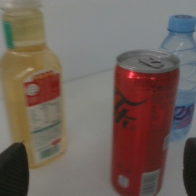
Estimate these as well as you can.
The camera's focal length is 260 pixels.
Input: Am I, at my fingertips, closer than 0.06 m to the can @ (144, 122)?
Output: no
